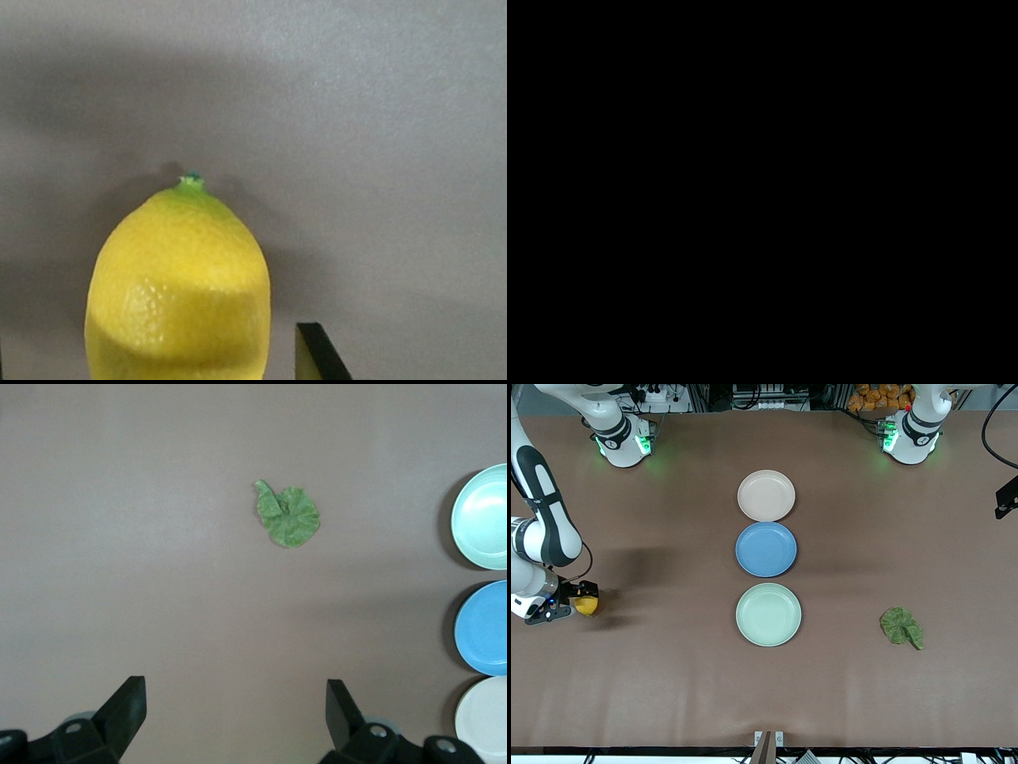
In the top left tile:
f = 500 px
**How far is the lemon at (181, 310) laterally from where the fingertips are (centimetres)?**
right by 1.0

